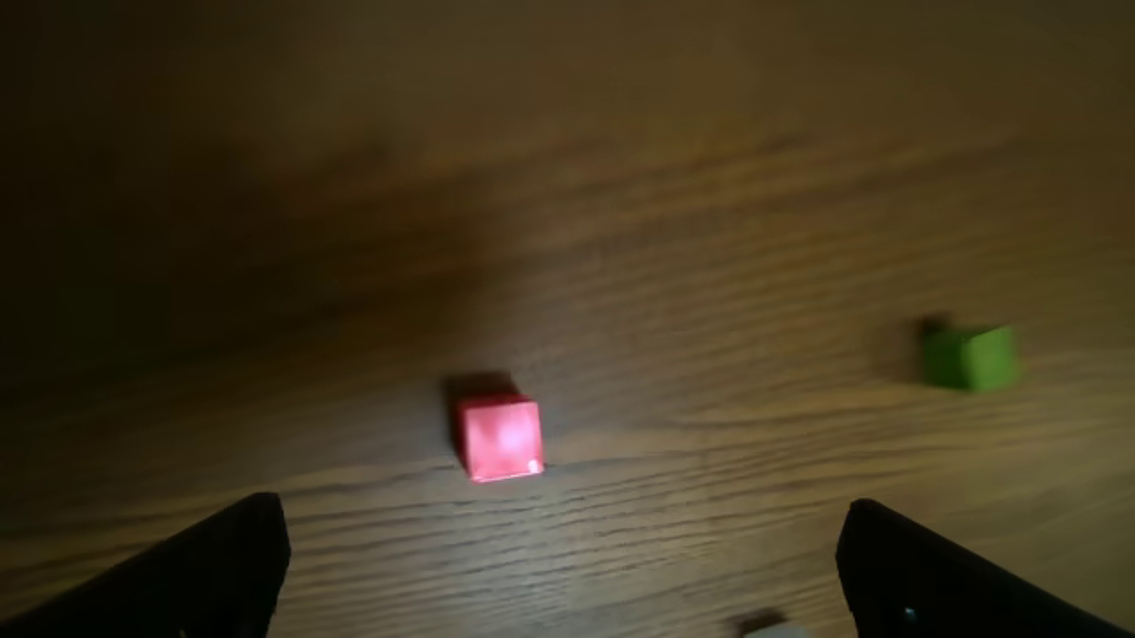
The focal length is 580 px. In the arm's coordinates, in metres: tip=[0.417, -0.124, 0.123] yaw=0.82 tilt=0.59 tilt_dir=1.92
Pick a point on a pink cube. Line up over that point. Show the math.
Pink cube: pixel (497, 436)
Going straight down, the gripper lands at: (472, 437)
Offset right in the picture: about 0.009 m
Offset up in the picture: about 0.000 m
Picture right, in the arm's axes = (cos(yaw), sin(yaw)) = (cos(0.82), sin(0.82)) = (0.682, 0.731)
Picture up, in the arm's axes = (-sin(yaw), cos(yaw)) = (-0.731, 0.682)
Move = offset right * picture right + offset up * picture up = 0.009 * (0.682, 0.731) + 0.000 * (-0.731, 0.682) = (0.006, 0.007) m
Goal = tip + move = (0.417, -0.124) + (0.006, 0.007) = (0.423, -0.117) m
Length of the move = sqrt(0.006^2 + 0.007^2) = 0.009 m
Lined up before moving (within 0.02 m)? 0.009 < 0.02, so yes
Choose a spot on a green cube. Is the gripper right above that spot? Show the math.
Green cube: pixel (967, 355)
Going straight down, the gripper lands at: (472, 437)
Offset right in the picture: about 0.229 m
Offset up in the picture: about 0.035 m
Picture right, in the arm's axes = (cos(yaw), sin(yaw)) = (cos(0.82), sin(0.82)) = (0.682, 0.731)
Picture up, in the arm's axes = (-sin(yaw), cos(yaw)) = (-0.731, 0.682)
Move = offset right * picture right + offset up * picture up = 0.229 * (0.682, 0.731) + 0.035 * (-0.731, 0.682) = (0.131, 0.191) m
Goal = tip + move = (0.417, -0.124) + (0.131, 0.191) = (0.548, 0.067) m
Length of the move = sqrt(0.131^2 + 0.191^2) = 0.232 m
Lined up (within 0.02 m)? 0.232 >= 0.02, so no
